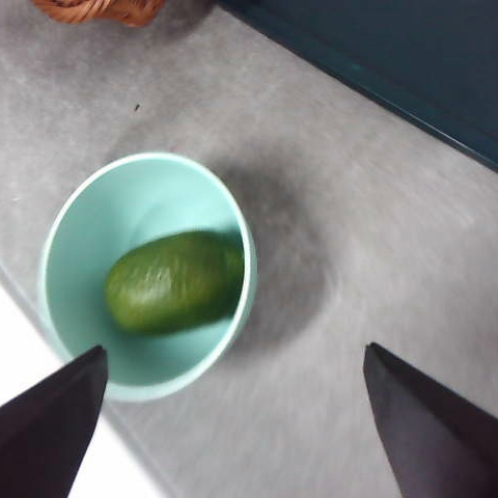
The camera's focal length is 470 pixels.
Q1. If you want to line up with the bowl located at x=78, y=233, is it a left or a right move?
A1. Left

Q2. Left/right offset of the fruit located at x=175, y=282 with respect to the end effector (mm)?
A2. Left by 30 millimetres

Q3. Along the approach axis only, how far from the fingertips to the fruit located at x=175, y=282 (mm)?
A3. 106 millimetres

Q4. How far should I advance the hand so its fingertips are level with the bowl located at x=78, y=233 (mm)?
A4. 144 millimetres

